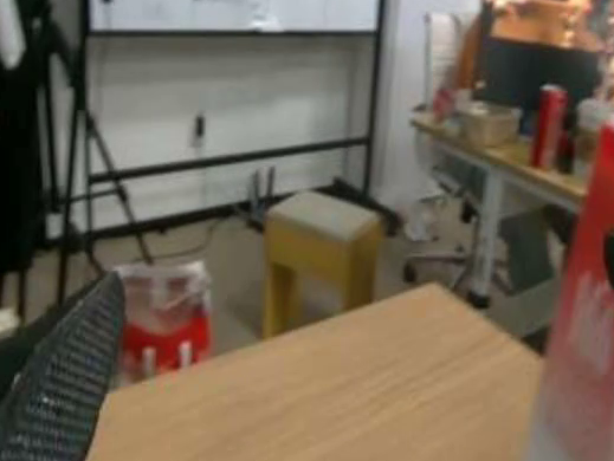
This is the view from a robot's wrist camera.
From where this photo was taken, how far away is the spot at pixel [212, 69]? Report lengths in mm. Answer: It's roughly 2712 millimeters from the lens.
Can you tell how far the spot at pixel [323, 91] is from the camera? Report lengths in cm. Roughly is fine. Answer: Roughly 314 centimeters from the viewpoint.
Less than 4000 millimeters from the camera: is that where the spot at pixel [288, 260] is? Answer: yep
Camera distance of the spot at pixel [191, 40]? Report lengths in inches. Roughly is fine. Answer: About 103 inches from the camera.
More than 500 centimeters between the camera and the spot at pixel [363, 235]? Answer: nope
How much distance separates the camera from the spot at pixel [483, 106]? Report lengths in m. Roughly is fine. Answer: It's roughly 1.47 meters from the lens.
